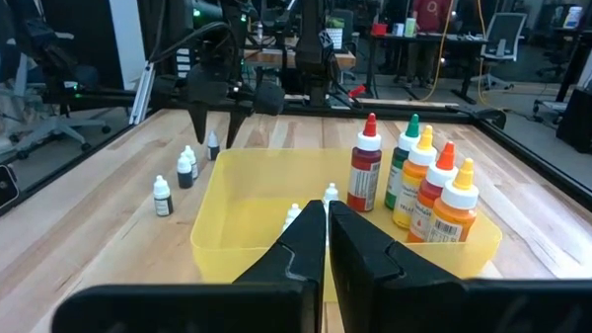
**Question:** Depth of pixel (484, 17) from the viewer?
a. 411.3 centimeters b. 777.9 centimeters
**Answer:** a

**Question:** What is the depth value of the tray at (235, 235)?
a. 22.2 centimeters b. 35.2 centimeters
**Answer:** b

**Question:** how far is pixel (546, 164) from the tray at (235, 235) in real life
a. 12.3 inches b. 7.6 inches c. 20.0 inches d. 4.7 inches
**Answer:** c

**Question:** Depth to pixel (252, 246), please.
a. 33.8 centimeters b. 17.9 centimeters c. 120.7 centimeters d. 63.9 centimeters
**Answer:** a

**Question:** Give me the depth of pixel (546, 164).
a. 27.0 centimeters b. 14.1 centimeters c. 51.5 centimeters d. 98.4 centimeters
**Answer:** c

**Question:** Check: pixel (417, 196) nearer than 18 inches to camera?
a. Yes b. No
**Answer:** a

